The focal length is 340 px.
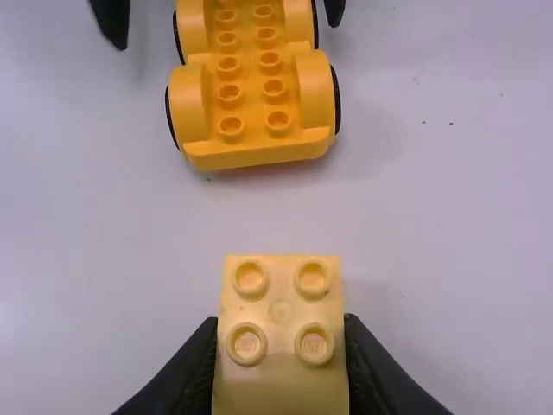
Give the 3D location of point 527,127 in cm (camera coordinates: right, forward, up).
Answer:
(10.1, 13.5, 3.4)

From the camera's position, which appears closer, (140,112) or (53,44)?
(140,112)

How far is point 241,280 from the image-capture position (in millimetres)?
90

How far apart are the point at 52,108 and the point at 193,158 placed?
0.309 feet

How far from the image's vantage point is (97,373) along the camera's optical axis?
101 mm

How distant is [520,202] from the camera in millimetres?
119

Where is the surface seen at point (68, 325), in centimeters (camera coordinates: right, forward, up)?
(-6.7, 10.8, -3.7)

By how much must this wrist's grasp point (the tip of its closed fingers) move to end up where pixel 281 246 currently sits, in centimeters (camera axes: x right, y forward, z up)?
(0.1, 2.2, 2.3)

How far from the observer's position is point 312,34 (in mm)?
137

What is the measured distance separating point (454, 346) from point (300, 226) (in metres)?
0.060

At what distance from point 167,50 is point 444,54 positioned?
138 mm

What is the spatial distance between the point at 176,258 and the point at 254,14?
0.346ft

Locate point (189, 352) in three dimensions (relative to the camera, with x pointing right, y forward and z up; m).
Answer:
(-0.019, 0.071, -0.030)

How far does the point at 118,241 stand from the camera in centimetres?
12.2

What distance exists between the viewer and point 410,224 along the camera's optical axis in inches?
4.64

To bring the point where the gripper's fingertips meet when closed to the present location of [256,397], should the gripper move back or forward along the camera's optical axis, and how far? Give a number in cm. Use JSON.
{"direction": "back", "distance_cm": 1.7}

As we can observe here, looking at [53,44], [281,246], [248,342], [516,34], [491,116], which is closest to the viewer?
[248,342]

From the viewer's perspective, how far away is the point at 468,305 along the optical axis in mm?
103

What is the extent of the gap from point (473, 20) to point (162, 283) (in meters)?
0.193

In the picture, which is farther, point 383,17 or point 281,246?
point 383,17

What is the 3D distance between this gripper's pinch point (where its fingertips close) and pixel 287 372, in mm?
16

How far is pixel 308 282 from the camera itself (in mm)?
90

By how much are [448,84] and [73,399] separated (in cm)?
18.3

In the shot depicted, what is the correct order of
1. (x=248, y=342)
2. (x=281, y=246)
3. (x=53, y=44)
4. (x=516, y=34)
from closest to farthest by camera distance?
1. (x=248, y=342)
2. (x=281, y=246)
3. (x=516, y=34)
4. (x=53, y=44)

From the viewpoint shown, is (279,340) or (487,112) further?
(487,112)

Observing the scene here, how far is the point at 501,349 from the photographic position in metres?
0.097

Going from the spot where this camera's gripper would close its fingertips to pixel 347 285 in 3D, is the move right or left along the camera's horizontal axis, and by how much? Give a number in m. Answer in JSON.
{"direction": "right", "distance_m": 0.022}
